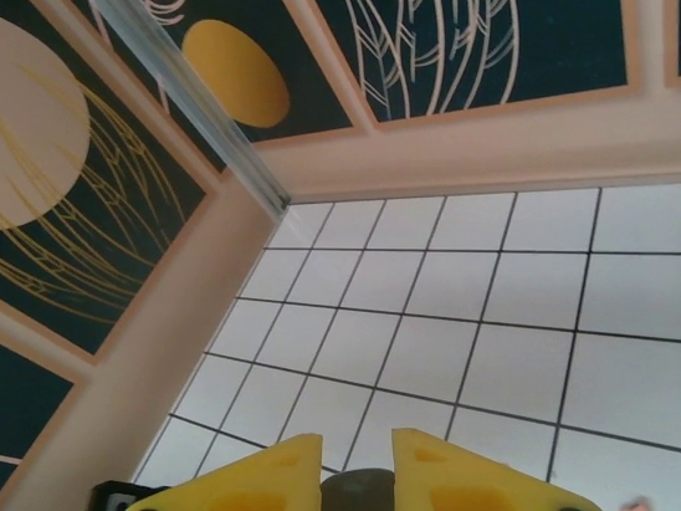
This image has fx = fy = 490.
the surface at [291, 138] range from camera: 31.5 in.
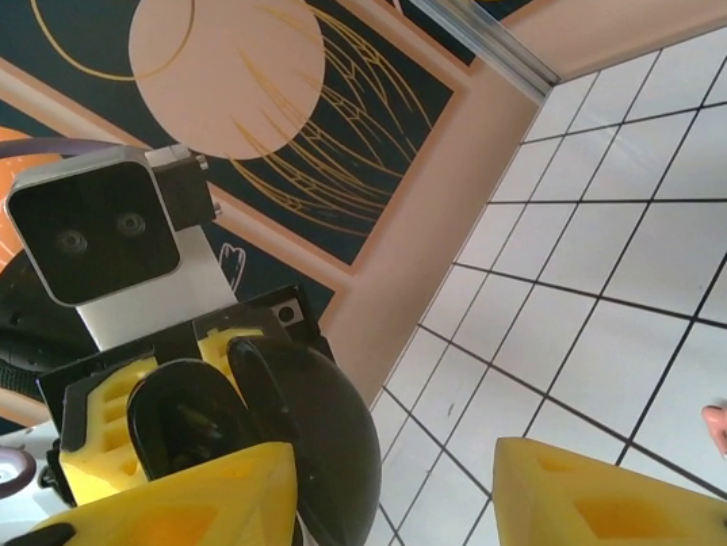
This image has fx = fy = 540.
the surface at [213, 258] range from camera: 8.2 in.
